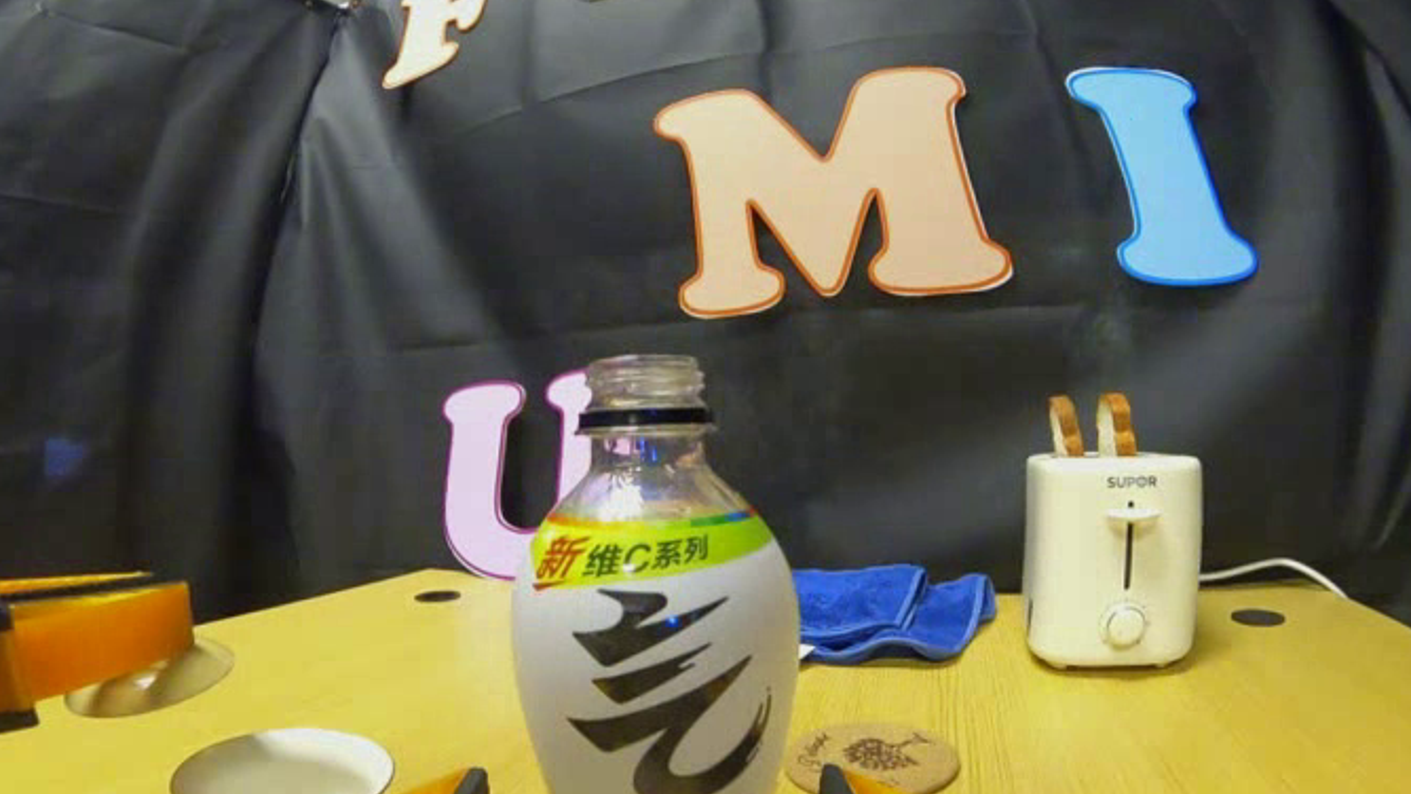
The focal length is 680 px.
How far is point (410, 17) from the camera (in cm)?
109.2
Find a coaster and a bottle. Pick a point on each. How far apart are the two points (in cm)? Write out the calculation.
Coaster: at (886, 752), depth ≈ 34.7 cm
Bottle: at (651, 609), depth ≈ 12.4 cm
Offset across the image ≈ 19.5 cm
Depth offset = 34.7 - 12.4 = 22.3 cm
Straight-line distance = √(offset across the image² + depth offset²) = √(19.5² + 22.3²) = 29.6 cm
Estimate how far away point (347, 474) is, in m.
1.13
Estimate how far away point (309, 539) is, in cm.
110.1
